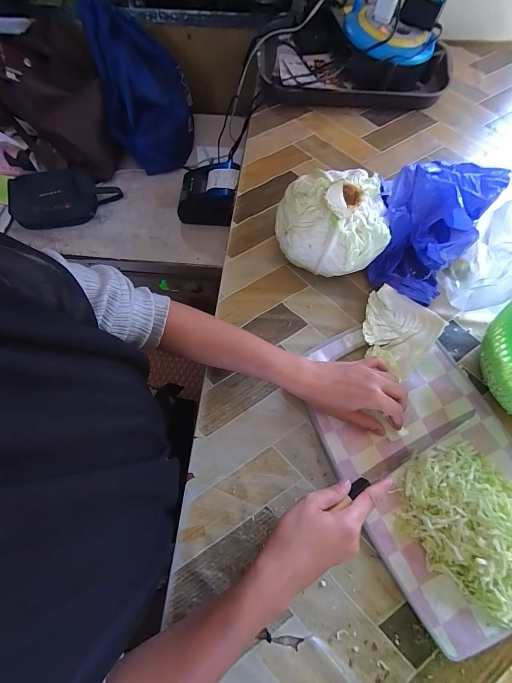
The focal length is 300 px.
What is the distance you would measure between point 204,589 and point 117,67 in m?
0.96

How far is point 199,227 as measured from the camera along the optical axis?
71.9cm

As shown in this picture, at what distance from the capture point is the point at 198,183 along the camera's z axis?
2.240ft

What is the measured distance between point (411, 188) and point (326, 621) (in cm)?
55.1

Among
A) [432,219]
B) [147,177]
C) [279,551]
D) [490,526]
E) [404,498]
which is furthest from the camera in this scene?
[147,177]

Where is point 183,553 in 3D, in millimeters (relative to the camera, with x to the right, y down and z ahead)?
(-83, 241, 338)

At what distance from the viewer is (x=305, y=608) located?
323mm

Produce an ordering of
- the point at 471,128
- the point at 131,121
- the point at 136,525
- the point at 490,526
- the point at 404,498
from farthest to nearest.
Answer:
1. the point at 131,121
2. the point at 471,128
3. the point at 404,498
4. the point at 490,526
5. the point at 136,525

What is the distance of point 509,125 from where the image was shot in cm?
60.1

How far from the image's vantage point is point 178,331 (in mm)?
352

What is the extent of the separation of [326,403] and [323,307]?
165 millimetres

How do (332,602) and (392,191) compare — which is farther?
(392,191)

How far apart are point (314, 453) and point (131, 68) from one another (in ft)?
2.79

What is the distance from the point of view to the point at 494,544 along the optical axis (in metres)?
0.29

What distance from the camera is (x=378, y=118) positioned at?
60.4cm

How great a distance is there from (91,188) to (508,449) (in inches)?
35.41

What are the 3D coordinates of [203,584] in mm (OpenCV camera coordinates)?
(-58, 267, 328)

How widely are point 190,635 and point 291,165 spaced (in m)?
0.66

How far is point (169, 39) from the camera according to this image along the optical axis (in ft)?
2.31

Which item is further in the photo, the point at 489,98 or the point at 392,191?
the point at 489,98

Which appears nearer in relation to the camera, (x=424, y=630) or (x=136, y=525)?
(x=136, y=525)

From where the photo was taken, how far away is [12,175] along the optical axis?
0.71 m

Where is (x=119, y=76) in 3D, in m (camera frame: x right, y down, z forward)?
(-0.301, -0.585, 0.655)
